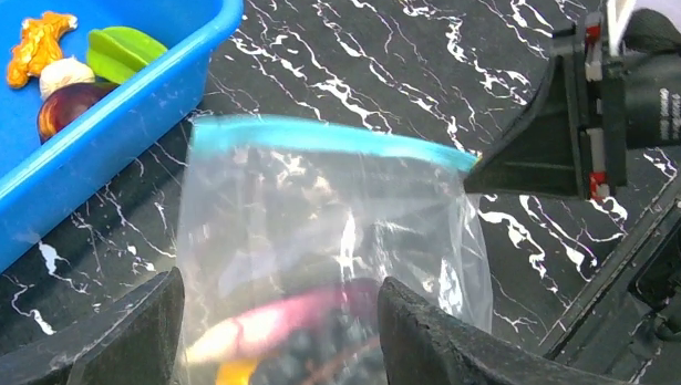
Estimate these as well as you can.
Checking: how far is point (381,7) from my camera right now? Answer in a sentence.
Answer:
Point (381,7) has a depth from the camera of 57.8 cm.
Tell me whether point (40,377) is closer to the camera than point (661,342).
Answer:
yep
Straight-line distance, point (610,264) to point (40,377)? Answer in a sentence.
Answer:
Measured in 3D, the distance from point (610,264) to point (40,377) is 53.2 cm.
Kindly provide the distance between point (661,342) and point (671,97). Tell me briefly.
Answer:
Straight-line distance, point (661,342) to point (671,97): 29.8 cm.
